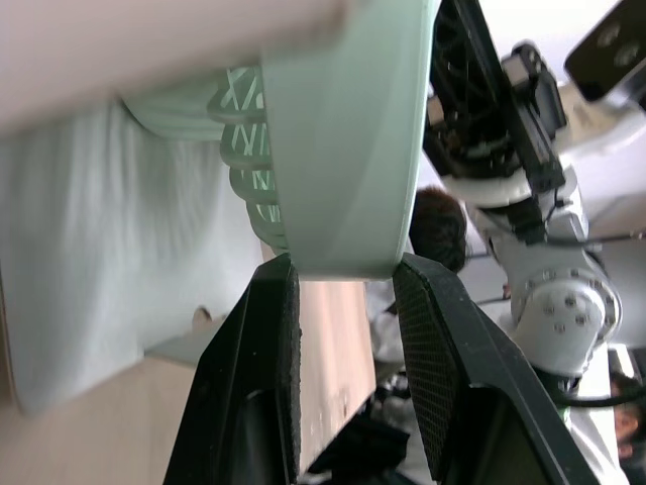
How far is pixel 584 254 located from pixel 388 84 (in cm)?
21.7

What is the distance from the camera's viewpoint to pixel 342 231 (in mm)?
76

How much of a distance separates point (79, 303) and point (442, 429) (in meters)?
0.092

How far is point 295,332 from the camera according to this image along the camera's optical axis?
2.80 inches

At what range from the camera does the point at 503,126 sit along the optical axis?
0.172 m

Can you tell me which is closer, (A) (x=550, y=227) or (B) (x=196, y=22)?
(B) (x=196, y=22)

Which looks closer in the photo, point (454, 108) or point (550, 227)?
point (454, 108)

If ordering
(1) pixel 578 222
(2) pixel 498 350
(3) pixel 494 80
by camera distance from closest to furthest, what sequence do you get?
(2) pixel 498 350 → (3) pixel 494 80 → (1) pixel 578 222

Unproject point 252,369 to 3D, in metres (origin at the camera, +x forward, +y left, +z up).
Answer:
(0.061, 0.011, -0.020)

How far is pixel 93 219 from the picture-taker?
0.106m

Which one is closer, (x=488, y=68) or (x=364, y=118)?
(x=364, y=118)

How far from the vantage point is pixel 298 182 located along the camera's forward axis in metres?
0.070

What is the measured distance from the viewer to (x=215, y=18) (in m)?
0.063

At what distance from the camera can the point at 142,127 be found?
0.124 metres

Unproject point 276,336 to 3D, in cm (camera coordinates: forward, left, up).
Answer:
(6.5, 0.8, -1.6)

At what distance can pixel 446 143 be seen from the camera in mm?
193

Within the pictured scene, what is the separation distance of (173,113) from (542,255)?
0.215 m

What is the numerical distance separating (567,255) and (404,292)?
19.1 centimetres

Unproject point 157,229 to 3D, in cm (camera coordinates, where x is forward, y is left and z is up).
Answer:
(12.8, 5.4, 0.3)

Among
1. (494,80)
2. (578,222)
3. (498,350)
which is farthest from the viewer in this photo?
(578,222)

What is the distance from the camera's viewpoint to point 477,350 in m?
0.061

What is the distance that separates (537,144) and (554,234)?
8.5 centimetres

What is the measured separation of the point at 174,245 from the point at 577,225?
20.6 cm
